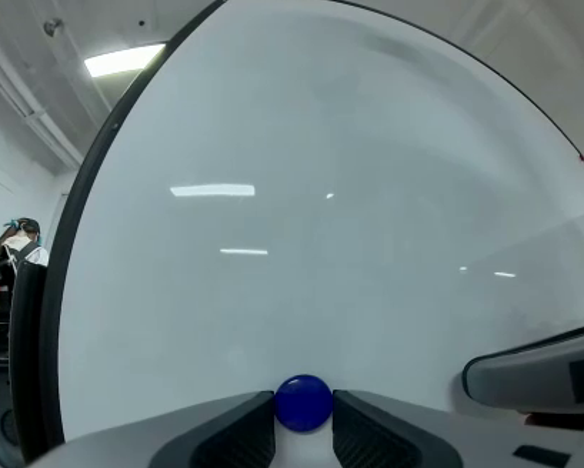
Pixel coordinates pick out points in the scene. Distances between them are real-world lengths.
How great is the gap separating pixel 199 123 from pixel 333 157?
0.10 m

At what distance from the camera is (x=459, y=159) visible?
0.549 ft

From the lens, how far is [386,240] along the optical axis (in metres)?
0.13

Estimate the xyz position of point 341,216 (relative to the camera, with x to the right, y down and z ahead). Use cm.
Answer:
(3.0, -1.1, 13.0)

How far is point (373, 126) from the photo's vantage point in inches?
6.56

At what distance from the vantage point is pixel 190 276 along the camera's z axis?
0.11 m

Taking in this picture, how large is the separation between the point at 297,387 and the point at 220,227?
0.10 metres

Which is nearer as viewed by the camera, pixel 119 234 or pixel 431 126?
pixel 119 234

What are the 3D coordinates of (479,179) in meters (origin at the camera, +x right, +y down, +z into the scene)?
(0.169, -0.060, 0.162)

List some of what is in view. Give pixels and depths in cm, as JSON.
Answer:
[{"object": "blue magnet", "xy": [301, 405], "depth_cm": 9.3}]

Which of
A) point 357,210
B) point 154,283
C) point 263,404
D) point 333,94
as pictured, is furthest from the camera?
point 333,94

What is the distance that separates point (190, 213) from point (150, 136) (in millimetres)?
79

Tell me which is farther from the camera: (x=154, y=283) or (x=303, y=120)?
(x=303, y=120)

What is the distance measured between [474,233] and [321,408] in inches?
6.60

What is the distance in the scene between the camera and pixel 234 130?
0.494 feet

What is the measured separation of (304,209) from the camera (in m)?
0.13

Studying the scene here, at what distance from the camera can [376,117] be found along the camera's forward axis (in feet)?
0.56

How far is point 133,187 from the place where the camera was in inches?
5.04
